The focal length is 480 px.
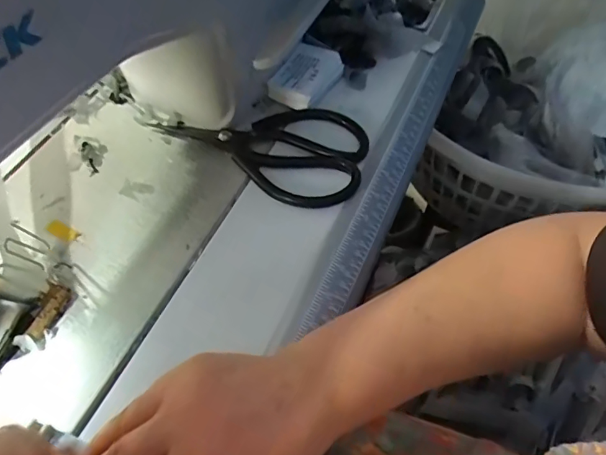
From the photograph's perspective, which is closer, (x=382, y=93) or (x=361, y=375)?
(x=361, y=375)

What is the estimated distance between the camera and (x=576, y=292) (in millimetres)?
289

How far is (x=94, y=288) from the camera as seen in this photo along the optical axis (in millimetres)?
341

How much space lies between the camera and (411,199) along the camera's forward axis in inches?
37.48

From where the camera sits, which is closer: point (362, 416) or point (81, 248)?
point (362, 416)

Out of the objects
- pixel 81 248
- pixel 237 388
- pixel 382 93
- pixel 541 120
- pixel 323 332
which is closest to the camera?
pixel 237 388

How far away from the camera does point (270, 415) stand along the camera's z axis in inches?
9.70

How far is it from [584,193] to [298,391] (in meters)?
0.477

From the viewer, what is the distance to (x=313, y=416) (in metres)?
0.257

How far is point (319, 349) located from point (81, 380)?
0.507 feet

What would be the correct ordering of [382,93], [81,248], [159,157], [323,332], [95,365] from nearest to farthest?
[323,332], [95,365], [81,248], [159,157], [382,93]

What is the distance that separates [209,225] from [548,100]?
525mm

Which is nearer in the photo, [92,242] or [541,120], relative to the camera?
[92,242]

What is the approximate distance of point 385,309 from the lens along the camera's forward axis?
299 millimetres

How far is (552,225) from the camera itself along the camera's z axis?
1.114 ft

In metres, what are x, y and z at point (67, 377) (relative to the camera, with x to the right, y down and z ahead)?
(-0.149, 0.095, 0.307)

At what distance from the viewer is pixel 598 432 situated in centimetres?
60.6

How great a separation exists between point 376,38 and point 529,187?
0.898ft

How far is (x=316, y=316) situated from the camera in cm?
33.6

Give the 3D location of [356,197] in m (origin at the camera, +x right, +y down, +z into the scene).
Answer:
(0.043, -0.024, 0.393)

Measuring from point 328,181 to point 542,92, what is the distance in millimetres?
435

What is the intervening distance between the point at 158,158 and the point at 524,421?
0.523 meters

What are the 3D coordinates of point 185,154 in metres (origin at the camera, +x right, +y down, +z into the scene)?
(-0.100, -0.062, 0.413)
